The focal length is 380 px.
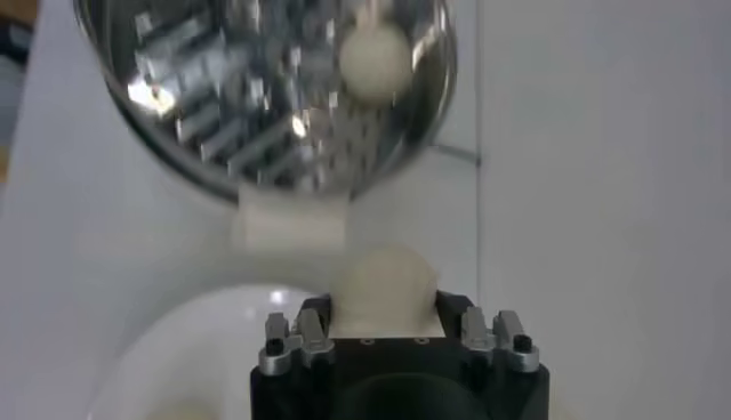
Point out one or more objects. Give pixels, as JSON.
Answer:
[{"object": "held baozi", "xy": [385, 288]}]

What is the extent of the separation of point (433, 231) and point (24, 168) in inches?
19.45

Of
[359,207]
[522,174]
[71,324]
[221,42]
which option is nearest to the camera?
[221,42]

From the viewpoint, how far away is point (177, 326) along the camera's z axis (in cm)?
40.1

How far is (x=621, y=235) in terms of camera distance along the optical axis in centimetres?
63.9

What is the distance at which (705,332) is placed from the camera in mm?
646

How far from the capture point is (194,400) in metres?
0.41

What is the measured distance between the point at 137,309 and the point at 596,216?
68.7 centimetres

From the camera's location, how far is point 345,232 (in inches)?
12.05

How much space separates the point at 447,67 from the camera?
0.34 meters

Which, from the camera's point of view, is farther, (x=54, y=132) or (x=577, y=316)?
(x=577, y=316)

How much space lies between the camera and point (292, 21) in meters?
0.37

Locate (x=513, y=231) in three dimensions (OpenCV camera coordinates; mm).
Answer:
(228, 22, 592)

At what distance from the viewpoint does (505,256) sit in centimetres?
57.4

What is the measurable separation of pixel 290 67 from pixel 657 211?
0.69 m

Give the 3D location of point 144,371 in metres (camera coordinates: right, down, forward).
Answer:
(-0.234, 0.161, 0.389)

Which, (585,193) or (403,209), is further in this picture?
(585,193)

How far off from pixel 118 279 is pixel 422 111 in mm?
367
